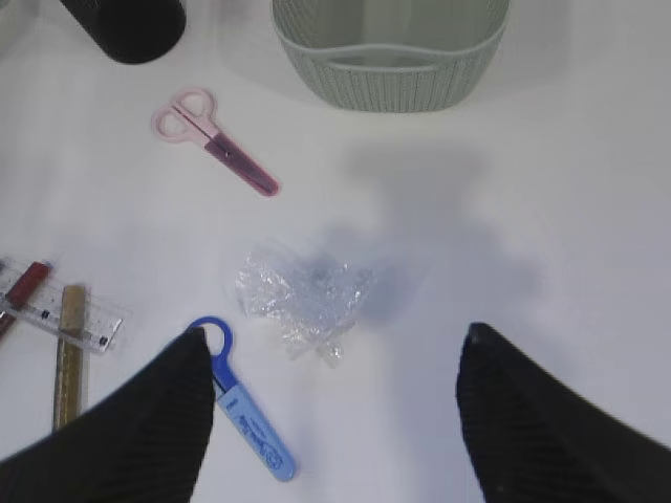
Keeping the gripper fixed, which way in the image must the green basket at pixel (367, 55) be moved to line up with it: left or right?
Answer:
Left.
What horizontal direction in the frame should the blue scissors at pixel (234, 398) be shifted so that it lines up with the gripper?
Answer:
Right.
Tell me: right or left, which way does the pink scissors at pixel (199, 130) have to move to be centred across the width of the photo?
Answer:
Right.
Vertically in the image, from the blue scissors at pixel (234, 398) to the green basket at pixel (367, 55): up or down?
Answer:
Up.
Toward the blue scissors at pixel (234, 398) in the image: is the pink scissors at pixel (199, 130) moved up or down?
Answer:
Down.
